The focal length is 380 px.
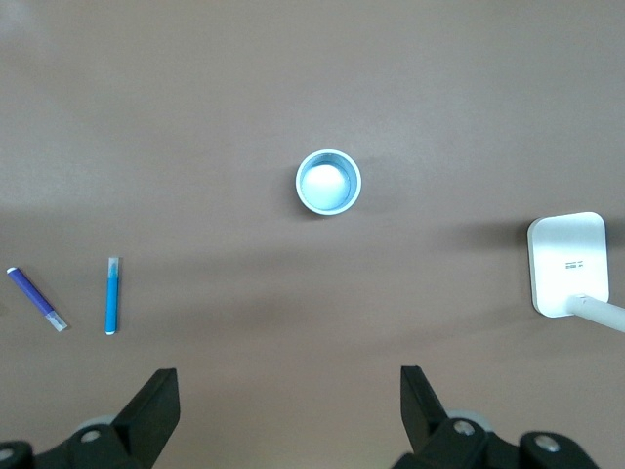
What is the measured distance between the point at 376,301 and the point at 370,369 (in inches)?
4.79

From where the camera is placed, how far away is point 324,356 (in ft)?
2.124

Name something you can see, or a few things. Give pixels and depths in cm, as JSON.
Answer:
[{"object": "blue cup", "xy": [329, 182], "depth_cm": 60.1}]

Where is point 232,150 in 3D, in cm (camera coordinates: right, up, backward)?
(-13.2, 13.7, -60.8)

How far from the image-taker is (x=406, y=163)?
24.05 inches

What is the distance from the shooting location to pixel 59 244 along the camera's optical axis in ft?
2.051

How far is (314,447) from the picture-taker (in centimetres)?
66.8

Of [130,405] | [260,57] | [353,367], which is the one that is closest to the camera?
[130,405]

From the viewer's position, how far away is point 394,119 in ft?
1.978

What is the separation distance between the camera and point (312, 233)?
2.046 ft

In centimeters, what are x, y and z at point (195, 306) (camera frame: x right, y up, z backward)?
(-20.1, -11.9, -63.8)

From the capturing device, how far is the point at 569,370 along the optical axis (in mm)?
649

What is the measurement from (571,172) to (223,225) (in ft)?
1.891

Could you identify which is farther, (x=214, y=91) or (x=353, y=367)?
(x=353, y=367)

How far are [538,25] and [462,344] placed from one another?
1.729ft

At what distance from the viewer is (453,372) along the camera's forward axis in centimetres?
65.1

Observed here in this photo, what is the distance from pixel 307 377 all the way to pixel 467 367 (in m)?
0.277

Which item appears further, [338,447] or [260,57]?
[338,447]
